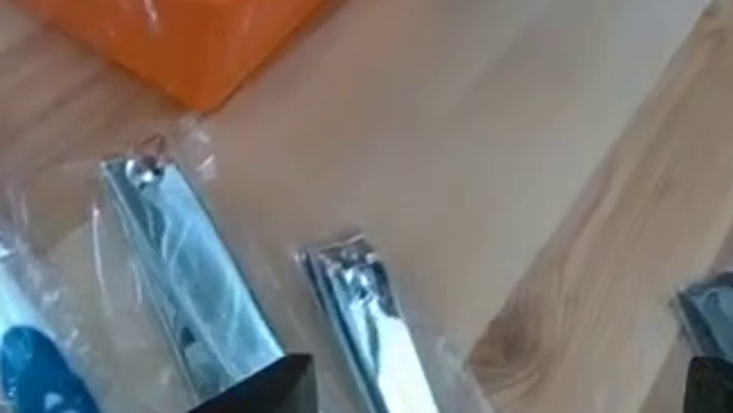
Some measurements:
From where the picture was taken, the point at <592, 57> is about 23.5 cm away.
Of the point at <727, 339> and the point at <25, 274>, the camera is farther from the point at <727, 339>.
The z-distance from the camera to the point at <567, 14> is 24.2 cm.
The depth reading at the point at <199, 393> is 15.5 cm.
